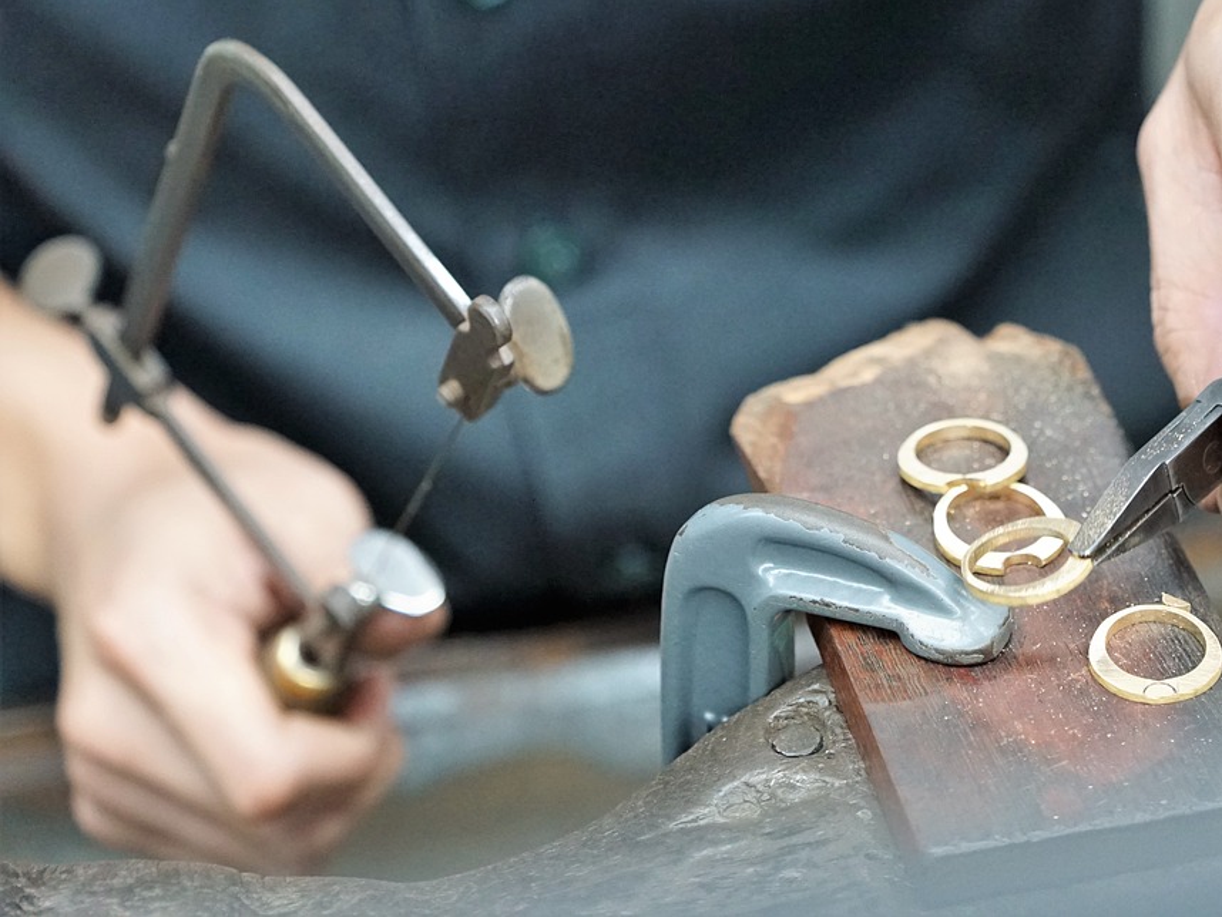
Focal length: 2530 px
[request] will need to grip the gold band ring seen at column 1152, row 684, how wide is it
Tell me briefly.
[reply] I'd estimate 21 mm.
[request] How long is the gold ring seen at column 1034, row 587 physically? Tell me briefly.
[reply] 20 mm.
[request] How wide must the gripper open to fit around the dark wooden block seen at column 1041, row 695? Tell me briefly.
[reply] That'd be about 60 mm.
